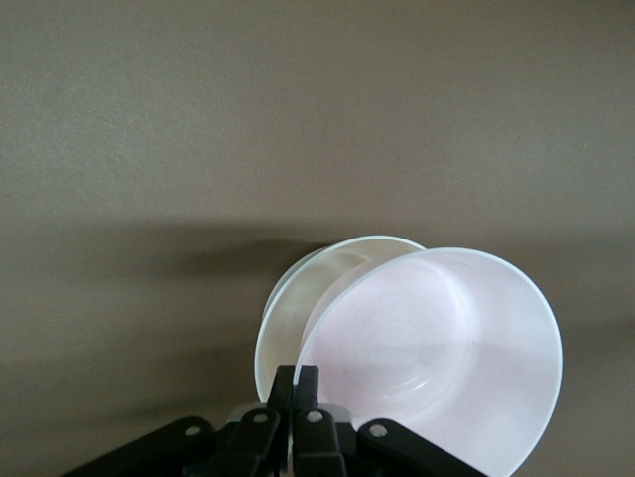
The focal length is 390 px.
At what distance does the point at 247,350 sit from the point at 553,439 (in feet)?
0.907

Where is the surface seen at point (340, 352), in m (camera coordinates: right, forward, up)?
(0.010, 0.191, -0.054)

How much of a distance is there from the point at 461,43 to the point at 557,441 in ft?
1.059

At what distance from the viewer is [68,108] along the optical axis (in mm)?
175

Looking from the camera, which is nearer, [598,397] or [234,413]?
[234,413]

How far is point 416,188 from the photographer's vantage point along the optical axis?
24.1cm

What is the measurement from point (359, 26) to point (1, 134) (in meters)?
0.184

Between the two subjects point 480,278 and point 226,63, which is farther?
point 226,63

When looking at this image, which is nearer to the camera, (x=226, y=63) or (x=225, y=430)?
(x=225, y=430)

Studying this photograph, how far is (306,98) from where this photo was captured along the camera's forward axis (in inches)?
8.26

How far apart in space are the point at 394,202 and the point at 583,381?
24.1 centimetres

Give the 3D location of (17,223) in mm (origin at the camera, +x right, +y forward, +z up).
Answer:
(-140, 175, 9)

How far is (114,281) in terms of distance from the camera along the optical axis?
19.3cm

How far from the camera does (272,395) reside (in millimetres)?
135

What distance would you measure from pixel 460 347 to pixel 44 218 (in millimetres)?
213

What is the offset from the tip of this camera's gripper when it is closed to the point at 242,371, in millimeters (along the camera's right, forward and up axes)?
(-35, 57, -12)

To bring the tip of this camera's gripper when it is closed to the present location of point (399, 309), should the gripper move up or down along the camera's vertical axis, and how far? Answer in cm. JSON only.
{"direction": "up", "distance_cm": 2.9}

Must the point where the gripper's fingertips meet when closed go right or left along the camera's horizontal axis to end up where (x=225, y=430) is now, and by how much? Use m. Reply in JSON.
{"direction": "left", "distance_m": 0.019}

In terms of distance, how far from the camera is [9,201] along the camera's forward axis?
17.3cm

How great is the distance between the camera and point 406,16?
222mm

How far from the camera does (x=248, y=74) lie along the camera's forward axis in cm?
19.8

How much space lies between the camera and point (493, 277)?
0.166 meters

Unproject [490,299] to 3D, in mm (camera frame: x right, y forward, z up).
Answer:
(79, 179, -27)

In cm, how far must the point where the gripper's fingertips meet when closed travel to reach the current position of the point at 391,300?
6.2

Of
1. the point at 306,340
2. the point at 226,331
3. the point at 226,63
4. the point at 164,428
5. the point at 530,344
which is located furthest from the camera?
the point at 226,331

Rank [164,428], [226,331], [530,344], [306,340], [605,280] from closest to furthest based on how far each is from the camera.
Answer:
1. [164,428]
2. [306,340]
3. [530,344]
4. [226,331]
5. [605,280]

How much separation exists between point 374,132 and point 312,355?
131mm
